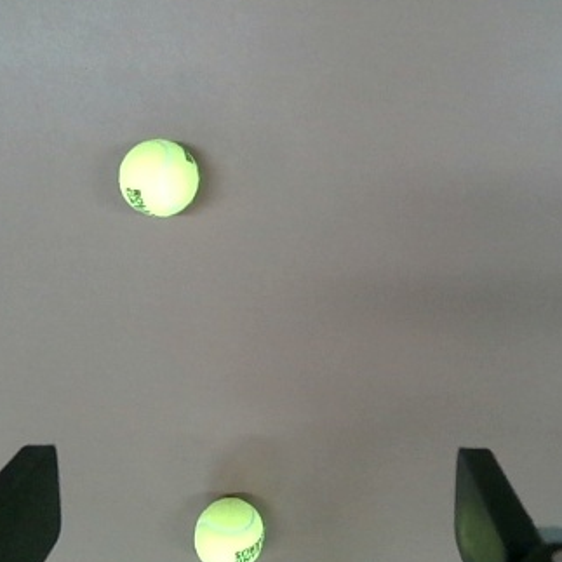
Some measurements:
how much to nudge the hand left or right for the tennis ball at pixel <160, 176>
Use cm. left 10.7 centimetres
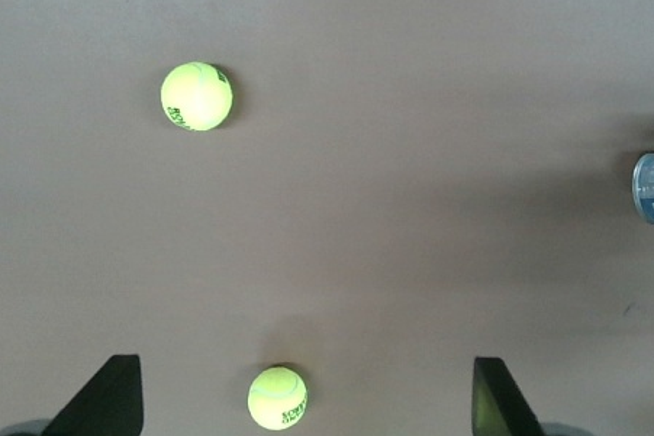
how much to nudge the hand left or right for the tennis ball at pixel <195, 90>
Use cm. left 13.0 centimetres
